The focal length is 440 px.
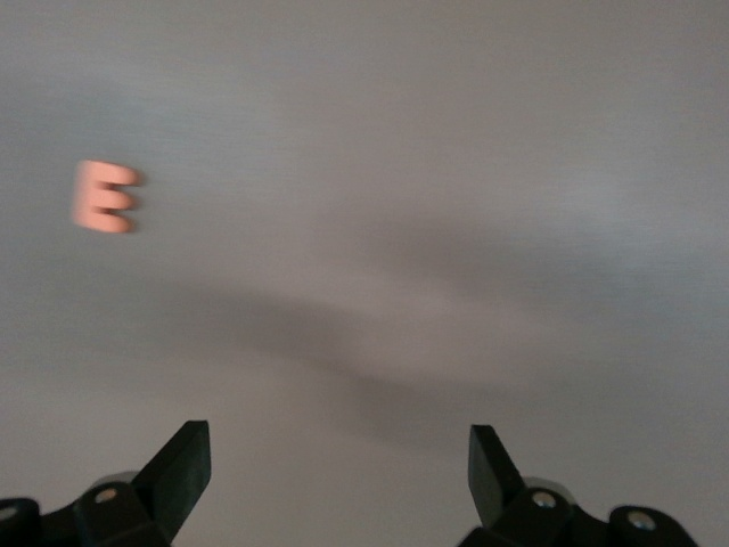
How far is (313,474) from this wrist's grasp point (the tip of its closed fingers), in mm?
89

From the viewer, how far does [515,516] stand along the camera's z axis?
0.10m

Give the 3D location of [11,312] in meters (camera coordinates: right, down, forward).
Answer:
(-0.182, 0.018, 0.224)

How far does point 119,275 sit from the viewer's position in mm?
220

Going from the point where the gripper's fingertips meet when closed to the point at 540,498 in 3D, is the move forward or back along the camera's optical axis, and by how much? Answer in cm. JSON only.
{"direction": "back", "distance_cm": 6.0}

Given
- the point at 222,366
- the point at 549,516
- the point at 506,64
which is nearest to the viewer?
the point at 549,516

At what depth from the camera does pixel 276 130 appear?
20.8 cm

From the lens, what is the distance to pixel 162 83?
204 millimetres

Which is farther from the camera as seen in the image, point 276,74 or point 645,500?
point 645,500

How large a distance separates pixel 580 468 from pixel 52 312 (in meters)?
0.29

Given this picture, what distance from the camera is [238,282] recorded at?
0.724 ft

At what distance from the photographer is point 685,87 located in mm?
204

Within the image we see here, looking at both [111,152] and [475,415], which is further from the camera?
[475,415]

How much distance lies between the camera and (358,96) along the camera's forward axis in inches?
8.07

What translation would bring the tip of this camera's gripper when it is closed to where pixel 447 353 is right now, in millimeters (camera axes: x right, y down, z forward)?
(51, -23, 63)

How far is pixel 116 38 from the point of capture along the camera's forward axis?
0.20 meters

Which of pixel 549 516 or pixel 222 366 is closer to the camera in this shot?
pixel 549 516

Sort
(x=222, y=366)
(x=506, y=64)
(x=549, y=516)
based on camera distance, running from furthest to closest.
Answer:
(x=222, y=366)
(x=506, y=64)
(x=549, y=516)

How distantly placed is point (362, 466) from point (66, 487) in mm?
164

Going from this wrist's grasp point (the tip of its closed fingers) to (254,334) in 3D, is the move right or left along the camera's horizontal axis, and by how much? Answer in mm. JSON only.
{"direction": "left", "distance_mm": 48}

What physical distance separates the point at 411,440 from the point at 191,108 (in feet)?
0.66

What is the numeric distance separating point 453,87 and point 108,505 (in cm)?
20.1

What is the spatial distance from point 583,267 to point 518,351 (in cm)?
5.3

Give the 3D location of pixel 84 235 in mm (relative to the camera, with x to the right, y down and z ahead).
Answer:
(-140, -21, 216)

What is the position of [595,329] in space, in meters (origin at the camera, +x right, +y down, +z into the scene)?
(0.116, 0.026, 0.225)

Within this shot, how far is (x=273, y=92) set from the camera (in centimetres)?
20.5

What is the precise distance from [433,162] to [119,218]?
15.5 centimetres
